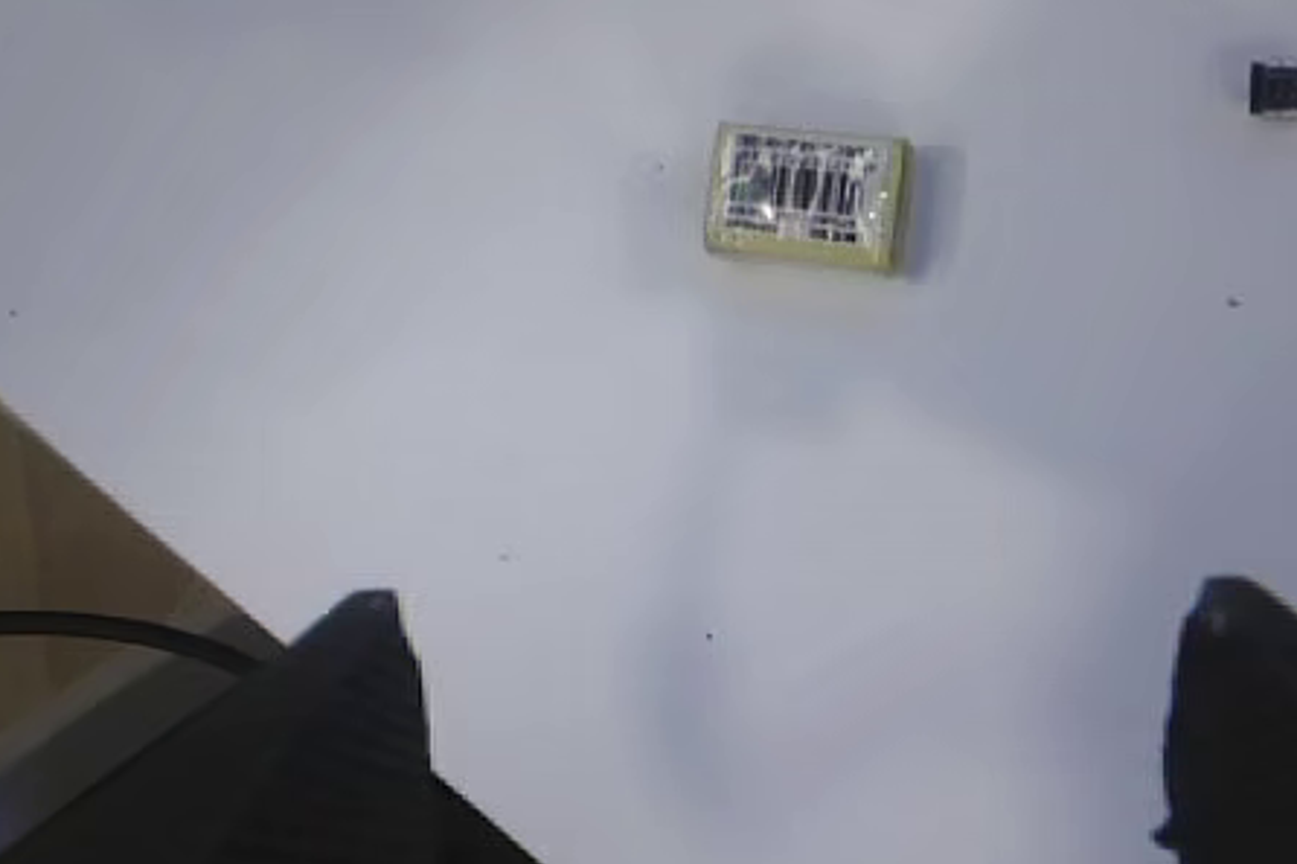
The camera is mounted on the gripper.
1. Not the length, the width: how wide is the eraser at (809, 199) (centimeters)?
My estimate is 2.2 cm.
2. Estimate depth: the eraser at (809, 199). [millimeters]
Around 230 mm.
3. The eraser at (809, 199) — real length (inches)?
1.3 in, roughly.
